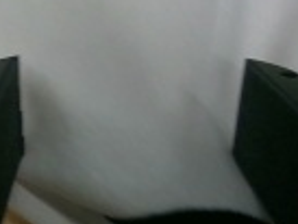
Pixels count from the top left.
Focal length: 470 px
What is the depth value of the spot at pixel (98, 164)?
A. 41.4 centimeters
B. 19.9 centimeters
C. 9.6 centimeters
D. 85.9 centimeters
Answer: C. 9.6 centimeters
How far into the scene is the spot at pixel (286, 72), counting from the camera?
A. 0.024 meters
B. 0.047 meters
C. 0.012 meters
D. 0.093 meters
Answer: D. 0.093 meters
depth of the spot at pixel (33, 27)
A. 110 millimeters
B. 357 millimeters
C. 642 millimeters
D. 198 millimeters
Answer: A. 110 millimeters
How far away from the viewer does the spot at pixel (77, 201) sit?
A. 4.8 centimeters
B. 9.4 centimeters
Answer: B. 9.4 centimeters
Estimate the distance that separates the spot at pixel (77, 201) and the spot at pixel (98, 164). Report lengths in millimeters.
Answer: 8 millimeters.
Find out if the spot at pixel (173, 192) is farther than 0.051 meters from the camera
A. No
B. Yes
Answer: B. Yes
